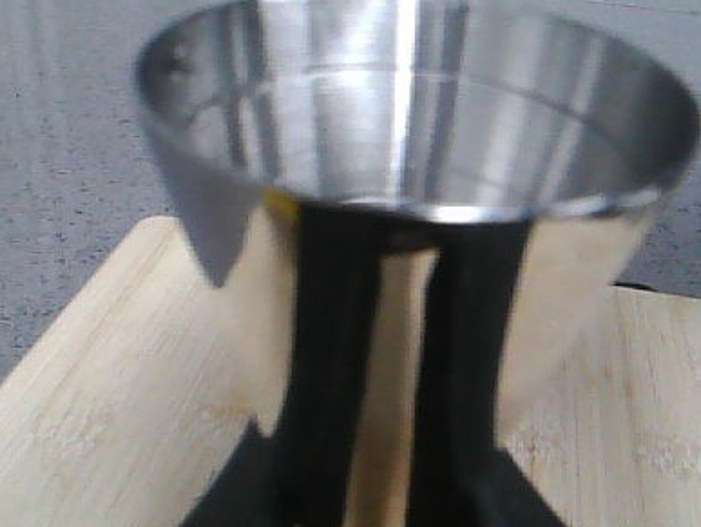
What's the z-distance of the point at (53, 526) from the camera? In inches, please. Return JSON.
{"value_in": 8.5}
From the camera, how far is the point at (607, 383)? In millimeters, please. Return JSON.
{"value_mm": 272}
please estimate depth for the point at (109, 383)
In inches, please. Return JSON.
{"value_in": 10.2}
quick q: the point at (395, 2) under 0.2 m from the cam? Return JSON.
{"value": true}
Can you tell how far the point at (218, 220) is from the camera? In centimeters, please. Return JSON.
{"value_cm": 6.3}
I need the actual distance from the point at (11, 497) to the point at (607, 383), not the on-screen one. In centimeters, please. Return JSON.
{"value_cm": 16.8}
